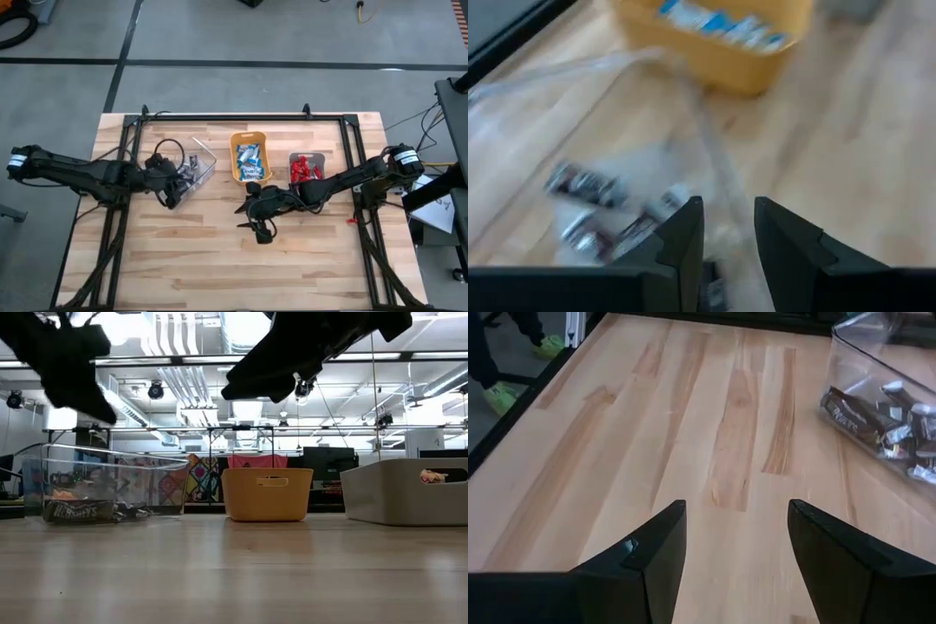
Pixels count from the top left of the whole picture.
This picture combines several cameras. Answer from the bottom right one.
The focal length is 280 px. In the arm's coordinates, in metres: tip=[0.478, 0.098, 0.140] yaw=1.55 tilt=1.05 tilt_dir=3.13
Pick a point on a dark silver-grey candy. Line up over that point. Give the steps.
Dark silver-grey candy: at (876, 420)
Going straight down, the gripper lands at: (733, 607)
Gap right in the picture: about 0.156 m
Gap up in the picture: about 0.175 m
Picture right, in the arm's axes = (cos(yaw), sin(yaw)) = (cos(1.55), sin(1.55)) = (0.021, 1.000)
Picture up, in the arm's axes = (-sin(yaw), cos(yaw)) = (-1.000, 0.021)
Move = gap right * picture right + gap up * picture up = 0.156 * (0.021, 1.000) + 0.175 * (-1.000, 0.021) = (-0.172, 0.160) m
Goal = tip + move = (0.478, 0.098) + (-0.172, 0.160) = (0.306, 0.258) m
Distance to move = sqrt((-0.172)^2 + 0.160^2) = 0.235 m
Lined up before moving (within 0.02 m)? 0.235 >= 0.02, so no
